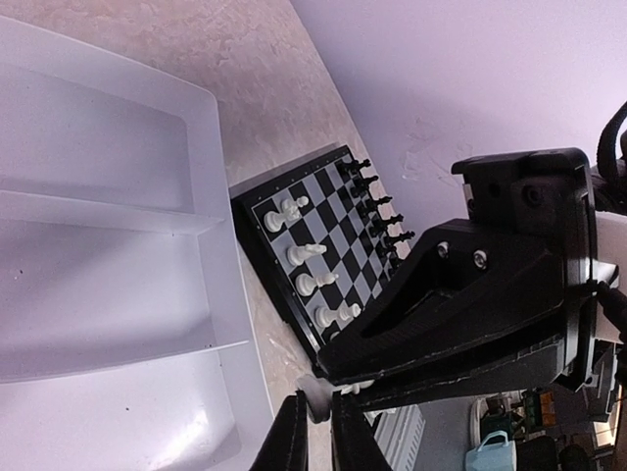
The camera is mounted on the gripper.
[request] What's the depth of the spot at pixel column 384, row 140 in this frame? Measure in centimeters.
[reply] approximately 67.4 cm
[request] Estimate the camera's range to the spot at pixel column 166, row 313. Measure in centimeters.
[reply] approximately 19.9 cm
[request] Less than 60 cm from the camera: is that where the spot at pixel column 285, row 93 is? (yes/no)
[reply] yes
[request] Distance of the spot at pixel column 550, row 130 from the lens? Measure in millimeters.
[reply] approximately 528 mm
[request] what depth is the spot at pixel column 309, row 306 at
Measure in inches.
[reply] approximately 11.9 in
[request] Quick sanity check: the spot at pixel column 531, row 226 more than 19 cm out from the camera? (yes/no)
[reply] no
